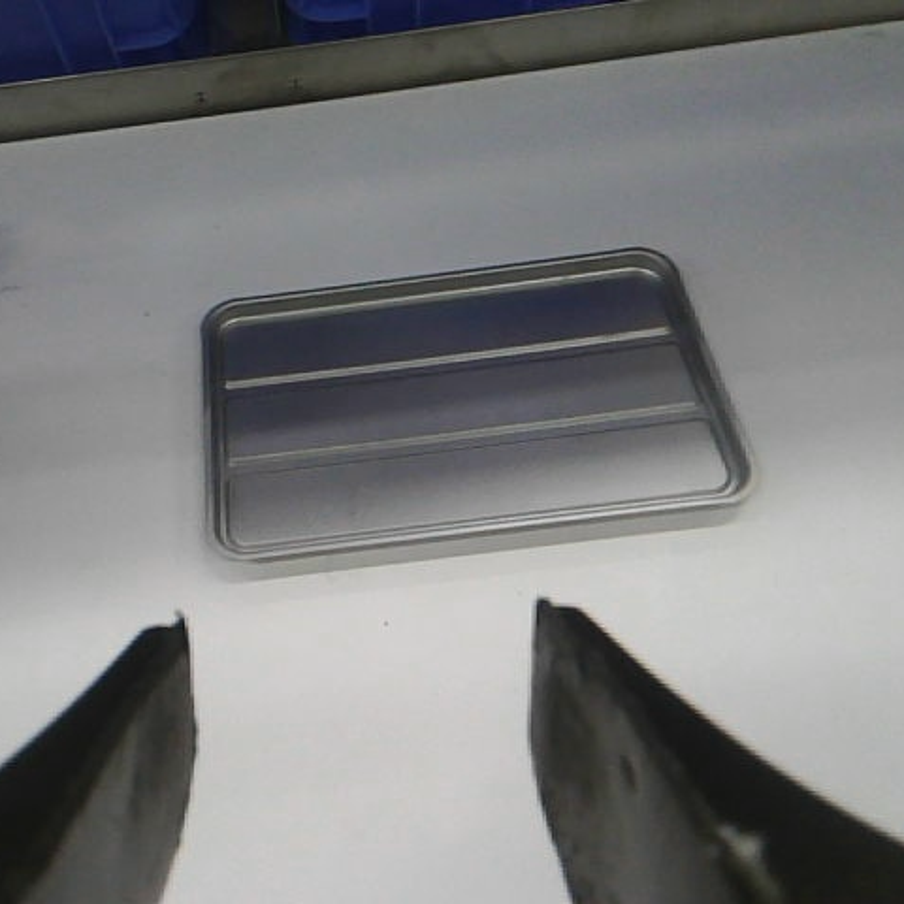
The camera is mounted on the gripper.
Figure out the length of the tray. Tell me briefly.
Answer:
Somewhere around 23.2 centimetres.
the depth at the tray? Tell me briefly.
Answer:
It's 42.5 centimetres away.
